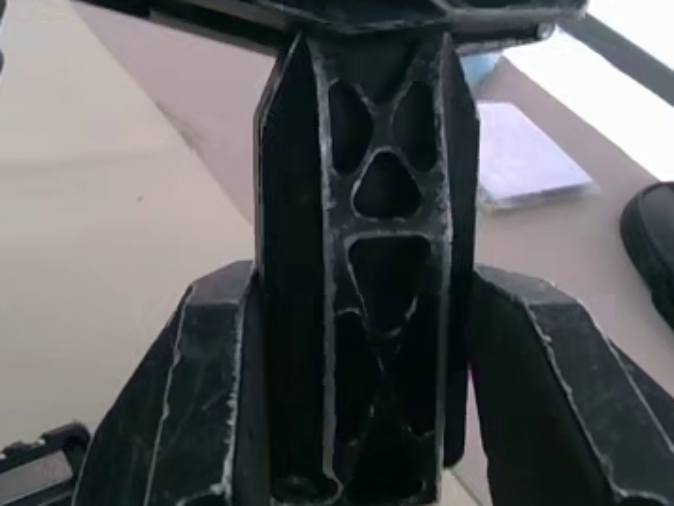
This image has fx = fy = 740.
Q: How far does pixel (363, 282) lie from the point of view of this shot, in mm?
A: About 88 mm.
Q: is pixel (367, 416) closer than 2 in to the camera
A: No.
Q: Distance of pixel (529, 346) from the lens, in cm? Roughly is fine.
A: About 8 cm.
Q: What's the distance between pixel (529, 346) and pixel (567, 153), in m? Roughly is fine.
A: About 0.53 m.
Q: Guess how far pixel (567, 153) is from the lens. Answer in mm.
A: About 577 mm.
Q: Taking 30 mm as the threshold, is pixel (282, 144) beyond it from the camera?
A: Yes.
